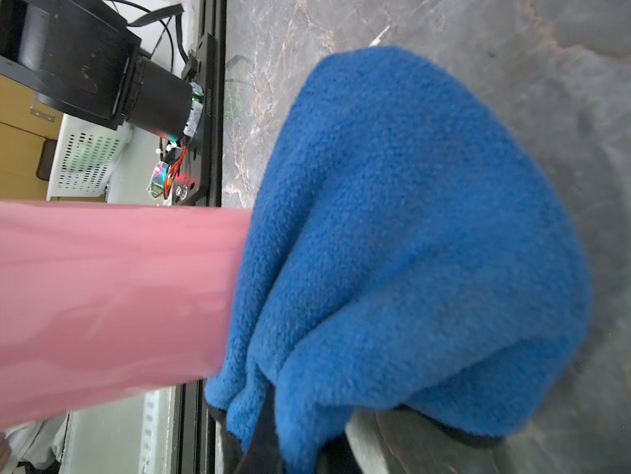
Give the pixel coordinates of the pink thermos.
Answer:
(70, 294)

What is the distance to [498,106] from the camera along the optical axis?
107mm

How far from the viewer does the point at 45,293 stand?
67mm

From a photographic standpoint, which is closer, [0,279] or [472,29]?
[0,279]

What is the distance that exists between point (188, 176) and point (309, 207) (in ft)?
0.777

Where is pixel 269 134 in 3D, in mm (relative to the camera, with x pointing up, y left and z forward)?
(74, 37, 204)

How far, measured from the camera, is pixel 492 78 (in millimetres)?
109

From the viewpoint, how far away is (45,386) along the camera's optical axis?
6.9cm

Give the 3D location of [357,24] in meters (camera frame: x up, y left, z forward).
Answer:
(0.121, -0.025, 0.163)

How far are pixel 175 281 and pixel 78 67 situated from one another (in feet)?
0.787

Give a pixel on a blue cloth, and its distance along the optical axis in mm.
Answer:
[409,247], 70 mm

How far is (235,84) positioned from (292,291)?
0.816 ft

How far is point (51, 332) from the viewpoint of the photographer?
0.221 feet

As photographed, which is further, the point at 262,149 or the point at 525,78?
the point at 262,149

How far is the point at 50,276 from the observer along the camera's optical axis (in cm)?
6.9

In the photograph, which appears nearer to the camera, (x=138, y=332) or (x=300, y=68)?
(x=138, y=332)

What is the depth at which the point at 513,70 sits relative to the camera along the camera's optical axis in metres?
0.105

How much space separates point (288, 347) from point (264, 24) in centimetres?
27.1

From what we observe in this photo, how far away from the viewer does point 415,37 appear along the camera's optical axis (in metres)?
0.136
